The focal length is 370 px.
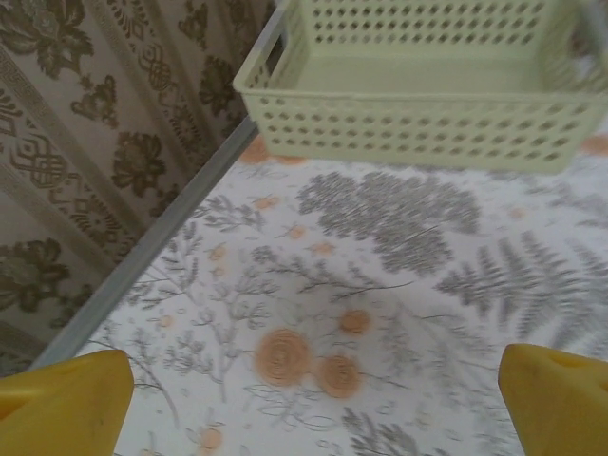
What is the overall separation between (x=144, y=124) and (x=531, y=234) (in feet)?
1.192

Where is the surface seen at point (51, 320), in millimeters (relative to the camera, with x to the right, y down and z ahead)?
(-234, 84, 335)

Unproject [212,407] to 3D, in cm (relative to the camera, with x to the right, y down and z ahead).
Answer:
(-6.2, 11.7, 24.1)

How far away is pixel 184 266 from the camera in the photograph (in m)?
0.312

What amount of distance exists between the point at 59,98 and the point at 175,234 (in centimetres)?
14.0

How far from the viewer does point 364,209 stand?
0.323 meters

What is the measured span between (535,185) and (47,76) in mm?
401

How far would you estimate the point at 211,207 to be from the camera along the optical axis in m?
0.348

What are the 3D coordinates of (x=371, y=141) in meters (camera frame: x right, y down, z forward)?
(0.057, -0.077, 0.327)

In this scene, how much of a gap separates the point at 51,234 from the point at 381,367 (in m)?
0.290

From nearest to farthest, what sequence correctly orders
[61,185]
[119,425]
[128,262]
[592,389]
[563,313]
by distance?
[592,389] → [119,425] → [563,313] → [61,185] → [128,262]

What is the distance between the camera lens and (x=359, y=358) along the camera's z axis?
247 millimetres

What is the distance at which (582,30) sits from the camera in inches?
12.91

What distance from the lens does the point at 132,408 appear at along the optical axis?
0.247 meters

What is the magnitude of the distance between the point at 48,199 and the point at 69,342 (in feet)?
0.392

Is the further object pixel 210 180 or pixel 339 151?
pixel 210 180

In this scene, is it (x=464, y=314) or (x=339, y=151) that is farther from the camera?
(x=339, y=151)

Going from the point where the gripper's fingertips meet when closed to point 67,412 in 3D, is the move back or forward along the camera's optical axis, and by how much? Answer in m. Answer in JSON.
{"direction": "back", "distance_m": 0.022}

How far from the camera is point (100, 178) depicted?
1.116 ft

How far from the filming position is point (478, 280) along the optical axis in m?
0.269

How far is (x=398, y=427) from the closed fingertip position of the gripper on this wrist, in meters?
0.161

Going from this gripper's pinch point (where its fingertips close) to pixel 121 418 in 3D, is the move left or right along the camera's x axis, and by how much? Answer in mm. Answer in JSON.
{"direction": "left", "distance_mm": 48}

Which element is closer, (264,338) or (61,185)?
(264,338)

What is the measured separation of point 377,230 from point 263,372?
14.2cm

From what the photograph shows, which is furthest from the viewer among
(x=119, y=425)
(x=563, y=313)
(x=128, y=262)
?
(x=128, y=262)

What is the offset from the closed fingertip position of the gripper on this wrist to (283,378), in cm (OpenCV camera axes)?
(-1.8, 6.6, 15.2)

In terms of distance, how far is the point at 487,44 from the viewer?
0.416m
